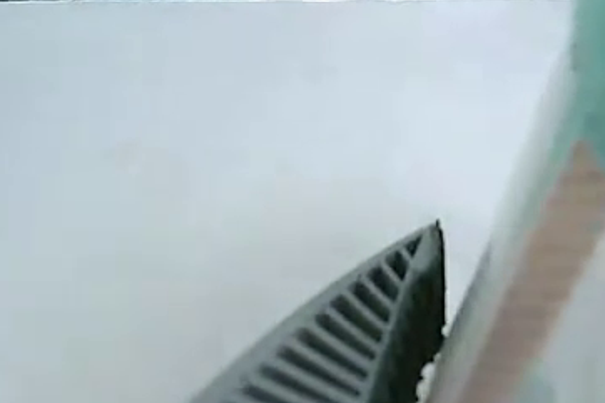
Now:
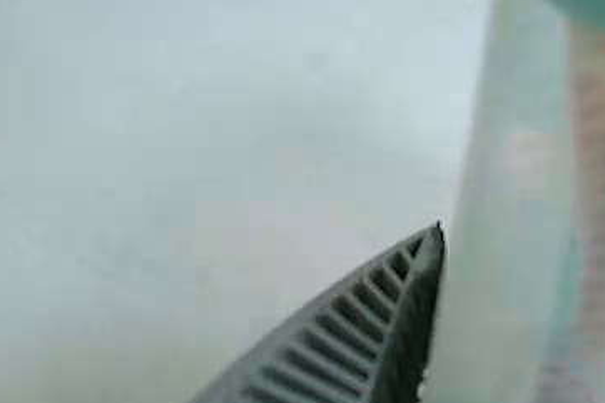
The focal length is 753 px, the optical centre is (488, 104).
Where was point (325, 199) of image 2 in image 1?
[165, 292]
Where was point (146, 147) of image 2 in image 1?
out of view
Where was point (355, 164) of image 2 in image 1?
[189, 246]
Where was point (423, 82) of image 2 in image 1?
[243, 140]
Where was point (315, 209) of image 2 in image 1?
[157, 306]
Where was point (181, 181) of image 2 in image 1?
[14, 326]
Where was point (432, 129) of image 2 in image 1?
[260, 184]
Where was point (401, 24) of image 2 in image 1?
[210, 90]
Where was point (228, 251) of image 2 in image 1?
[76, 379]
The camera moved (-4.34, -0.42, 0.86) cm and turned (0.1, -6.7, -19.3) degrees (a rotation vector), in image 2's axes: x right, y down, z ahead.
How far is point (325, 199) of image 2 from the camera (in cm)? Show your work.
Match in image 1: (165, 292)
Lens distortion: small
Corrected for the turn = (165, 292) rotated by (-0.1, 6.7, 19.3) degrees = (222, 187)
Disparity in x = 222 - 325 = -103 px
Pixels from centre = 222 - 488 = -266 px
Depth = (focal length * move right - pixels from centre * move ahead) / disparity = (753 * (-4.34) - (-266) * 0.86) / (-103) = (-3268.02 - (-228.76)) / (-103) = -3039.26 / (-103) = 29.5 cm
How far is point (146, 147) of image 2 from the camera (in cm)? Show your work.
Match in image 1: out of view, so can't triangulate
Depth: about 32.0 cm
